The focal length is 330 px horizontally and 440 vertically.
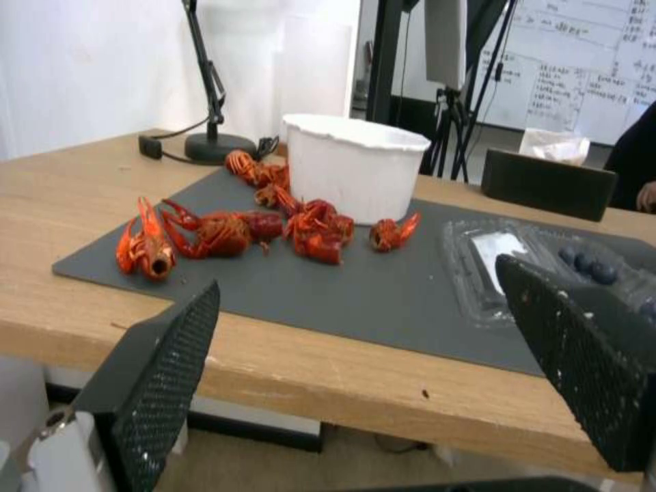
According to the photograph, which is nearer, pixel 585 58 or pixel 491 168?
pixel 491 168

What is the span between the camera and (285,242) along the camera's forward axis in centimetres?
38.7

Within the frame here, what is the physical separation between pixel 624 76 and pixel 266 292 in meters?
3.027

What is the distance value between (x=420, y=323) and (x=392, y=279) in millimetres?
64

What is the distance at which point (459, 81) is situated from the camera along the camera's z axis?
120.8 centimetres

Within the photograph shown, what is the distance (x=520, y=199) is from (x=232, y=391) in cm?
68.4

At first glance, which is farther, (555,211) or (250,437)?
(250,437)

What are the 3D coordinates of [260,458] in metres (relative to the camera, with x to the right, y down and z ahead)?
(-0.204, 0.484, 1.043)

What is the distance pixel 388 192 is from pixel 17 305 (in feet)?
1.250

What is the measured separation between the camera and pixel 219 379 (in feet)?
0.742

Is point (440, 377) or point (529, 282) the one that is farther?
point (440, 377)

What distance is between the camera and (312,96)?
75.6 centimetres

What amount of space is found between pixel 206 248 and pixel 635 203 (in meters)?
1.977

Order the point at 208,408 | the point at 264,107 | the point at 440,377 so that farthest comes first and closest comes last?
the point at 208,408, the point at 264,107, the point at 440,377

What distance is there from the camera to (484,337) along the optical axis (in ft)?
0.934

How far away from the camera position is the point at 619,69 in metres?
2.263

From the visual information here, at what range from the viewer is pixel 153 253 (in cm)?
27.4

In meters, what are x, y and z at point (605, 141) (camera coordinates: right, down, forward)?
(2.032, -0.597, 2.417)

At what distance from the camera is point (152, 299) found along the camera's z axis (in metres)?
0.273

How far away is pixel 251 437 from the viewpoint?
108.9 centimetres

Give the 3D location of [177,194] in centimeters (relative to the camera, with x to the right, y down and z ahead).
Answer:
(-21.2, -6.0, 47.6)

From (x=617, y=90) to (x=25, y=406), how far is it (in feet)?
11.317

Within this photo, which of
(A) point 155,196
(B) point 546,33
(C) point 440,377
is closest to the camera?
(C) point 440,377
